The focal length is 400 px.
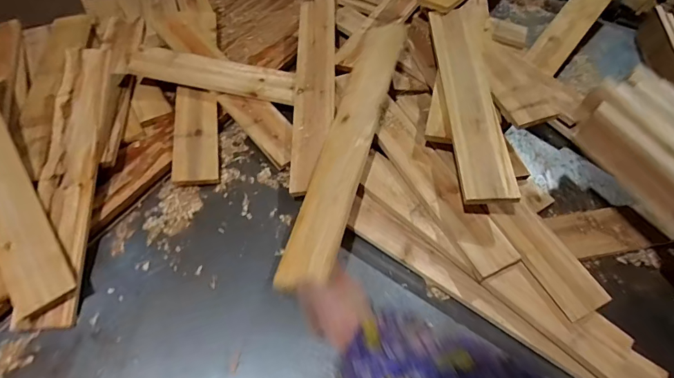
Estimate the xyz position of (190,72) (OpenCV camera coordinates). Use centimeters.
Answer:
(-29.2, -23.4, 79.9)

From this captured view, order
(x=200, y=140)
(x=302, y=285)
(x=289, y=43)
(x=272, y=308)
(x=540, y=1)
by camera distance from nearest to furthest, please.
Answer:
(x=302, y=285)
(x=272, y=308)
(x=200, y=140)
(x=289, y=43)
(x=540, y=1)

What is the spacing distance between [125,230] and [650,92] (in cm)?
86.5

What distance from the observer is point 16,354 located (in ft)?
1.815

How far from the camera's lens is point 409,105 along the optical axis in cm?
78.2

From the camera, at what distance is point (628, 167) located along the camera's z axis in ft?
1.936

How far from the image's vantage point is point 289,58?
88.8cm

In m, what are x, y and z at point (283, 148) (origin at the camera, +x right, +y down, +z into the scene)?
(-0.101, -0.076, 0.752)

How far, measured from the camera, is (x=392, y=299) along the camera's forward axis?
2.045 feet

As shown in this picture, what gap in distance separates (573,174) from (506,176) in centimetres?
24.4

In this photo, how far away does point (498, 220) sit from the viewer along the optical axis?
25.01 inches

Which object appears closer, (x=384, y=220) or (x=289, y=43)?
(x=384, y=220)

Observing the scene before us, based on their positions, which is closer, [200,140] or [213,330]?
[213,330]

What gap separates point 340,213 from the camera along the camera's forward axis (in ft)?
1.956

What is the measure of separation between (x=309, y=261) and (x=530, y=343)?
0.331m

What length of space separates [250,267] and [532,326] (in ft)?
1.403

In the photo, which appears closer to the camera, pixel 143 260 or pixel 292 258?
pixel 292 258

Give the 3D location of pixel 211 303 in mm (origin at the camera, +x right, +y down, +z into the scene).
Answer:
(-192, 175, 613)

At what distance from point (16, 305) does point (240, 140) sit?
0.429 metres

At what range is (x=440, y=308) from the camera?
0.613 m

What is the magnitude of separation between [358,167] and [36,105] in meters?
0.628

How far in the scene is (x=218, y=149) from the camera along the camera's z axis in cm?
76.6

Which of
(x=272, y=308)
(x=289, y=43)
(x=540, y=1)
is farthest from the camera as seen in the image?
(x=540, y=1)
